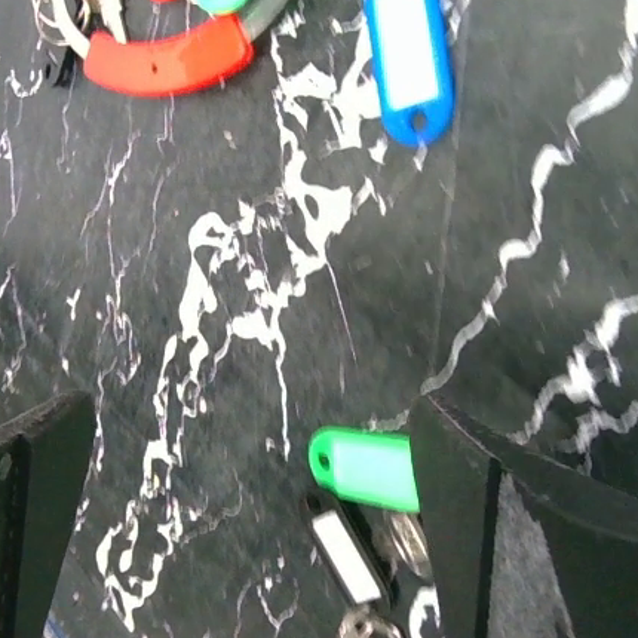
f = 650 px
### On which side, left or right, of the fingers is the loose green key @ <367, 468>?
Right

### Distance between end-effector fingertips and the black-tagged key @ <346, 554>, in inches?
Roughly 3.6 in

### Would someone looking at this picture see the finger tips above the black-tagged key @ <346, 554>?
Yes

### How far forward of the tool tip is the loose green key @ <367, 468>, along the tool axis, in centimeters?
Roughly 1.3 cm

